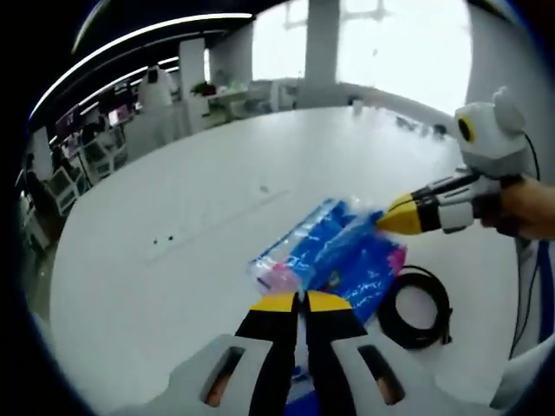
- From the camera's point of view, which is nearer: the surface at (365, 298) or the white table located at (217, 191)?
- the surface at (365, 298)
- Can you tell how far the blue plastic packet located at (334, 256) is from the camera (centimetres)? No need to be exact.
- 15 cm
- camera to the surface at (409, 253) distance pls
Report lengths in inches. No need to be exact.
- 10 in
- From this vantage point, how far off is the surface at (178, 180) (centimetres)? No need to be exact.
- 39 cm
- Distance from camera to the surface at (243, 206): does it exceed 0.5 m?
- no
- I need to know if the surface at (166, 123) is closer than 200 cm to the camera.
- yes
